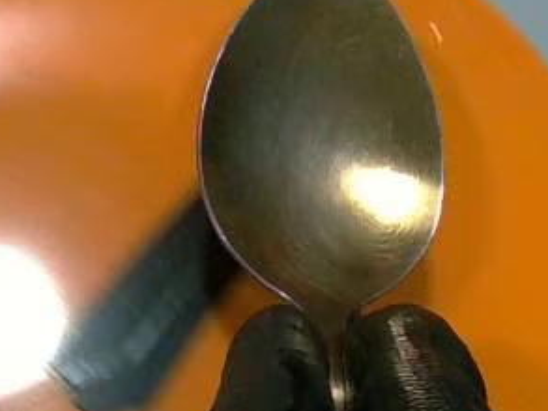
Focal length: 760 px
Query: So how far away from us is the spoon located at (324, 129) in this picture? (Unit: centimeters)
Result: 11.8
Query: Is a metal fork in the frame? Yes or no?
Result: No
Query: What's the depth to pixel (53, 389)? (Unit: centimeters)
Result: 10.7
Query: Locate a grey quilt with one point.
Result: Grey quilt not found
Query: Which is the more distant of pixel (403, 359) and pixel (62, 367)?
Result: pixel (62, 367)
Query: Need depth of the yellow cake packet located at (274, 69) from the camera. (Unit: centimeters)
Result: Yellow cake packet not visible
